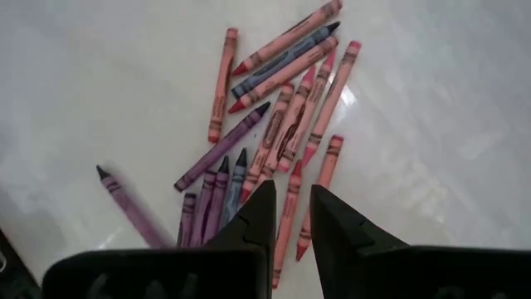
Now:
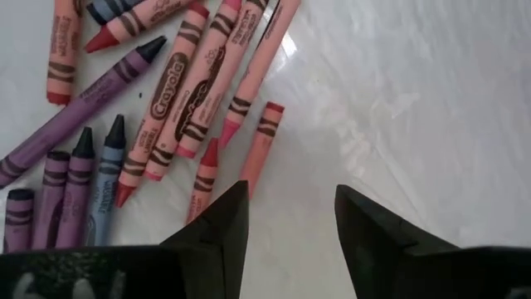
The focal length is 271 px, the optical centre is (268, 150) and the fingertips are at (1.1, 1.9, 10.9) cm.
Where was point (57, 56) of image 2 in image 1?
[215, 117]
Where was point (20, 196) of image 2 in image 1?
[189, 196]
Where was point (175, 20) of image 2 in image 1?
[276, 92]
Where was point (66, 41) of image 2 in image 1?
[220, 109]
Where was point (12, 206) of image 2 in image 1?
[186, 201]
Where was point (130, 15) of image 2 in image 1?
[252, 92]
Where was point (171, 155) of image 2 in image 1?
[274, 170]
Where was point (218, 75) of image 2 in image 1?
[301, 121]
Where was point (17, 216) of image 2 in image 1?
[189, 207]
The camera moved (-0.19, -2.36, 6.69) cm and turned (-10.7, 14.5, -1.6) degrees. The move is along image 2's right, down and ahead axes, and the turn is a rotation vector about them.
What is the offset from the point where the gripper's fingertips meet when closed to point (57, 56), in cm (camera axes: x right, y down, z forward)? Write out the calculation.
Same point in image 1: (215, 117)
Lens distortion: small
Without the rotation = (215, 117) rotated by (10.7, -14.5, 1.6) degrees = (136, 55)
Parallax in x = 136 − 57 = 79 px
Pixels from centre = 136 − 268 = -132 px
Depth = (focal length × move right − pixels from centre × move ahead) / parallax = (271 × (-0.19) − (-132) × 6.69) / 79 = (-51.49 − (-883.08)) / 79 = 831.59 / 79 = 10.5 cm
Right of the camera = (x − centre x) × depth / focal length = (57 − 268) × 10.5 / 271 = -8.2 cm
Down from the camera = (y − centre y) × depth / focal length = (56 − 150) × 10.5 / 271 = -3.6 cm
From the fingertips = (right, down, depth) − fingertips = (-8.2, -3.6, 10.5) − (1.1, 1.9, 10.9) = (-9.3, -5.5, -0.4) cm
Is that point where the fingertips would close? no
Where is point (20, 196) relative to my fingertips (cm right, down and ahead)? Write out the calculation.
Same point in image 1: (189, 196)
Lens distortion: small
Without the rotation = (189, 196) rotated by (10.7, -14.5, 1.6) degrees = (108, 144)
Parallax in x = 108 − 20 = 88 px
Pixels from centre = 108 − 268 = -160 px
Depth = (focal length × move right − pixels from centre × move ahead) / parallax = (271 × (-0.19) − (-160) × 6.69) / 88 = (-51.49 − (-1070.4)) / 88 = 1018.91 / 88 = 11.6 cm
Right of the camera ≈ -10.8 cm
Down from the camera ≈ 2.0 cm
From the fingertips = (right, down, depth) − fingertips = (-10.8, 2.0, 11.6) − (1.1, 1.9, 10.9) = (-11.9, 0.1, 0.7) cm
Is that point where the fingertips would close? no
